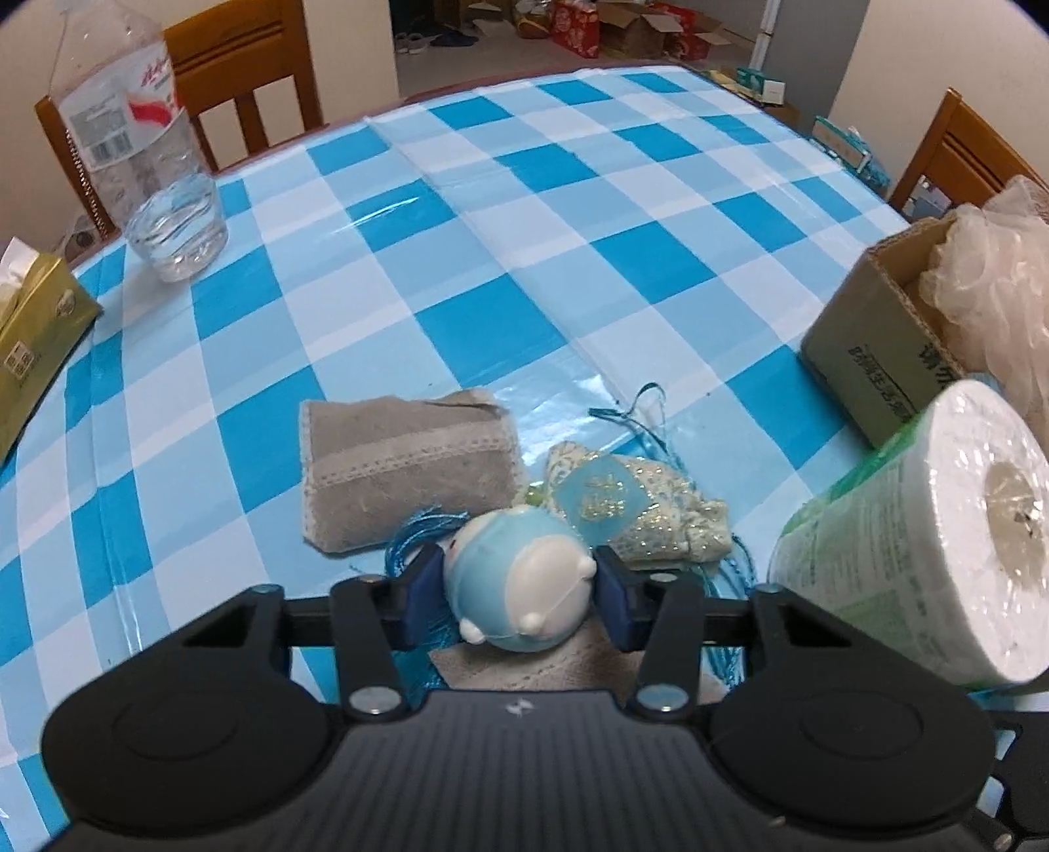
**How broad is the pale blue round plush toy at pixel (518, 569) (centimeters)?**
I'd put it at 4.2 centimeters.

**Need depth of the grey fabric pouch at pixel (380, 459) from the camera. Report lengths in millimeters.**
Around 178 millimeters.

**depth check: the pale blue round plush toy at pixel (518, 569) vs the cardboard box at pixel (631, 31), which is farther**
The cardboard box lies farther out.

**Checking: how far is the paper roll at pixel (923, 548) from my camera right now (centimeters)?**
9.3 centimeters.

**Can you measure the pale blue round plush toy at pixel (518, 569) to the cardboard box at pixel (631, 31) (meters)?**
approx 3.180 meters

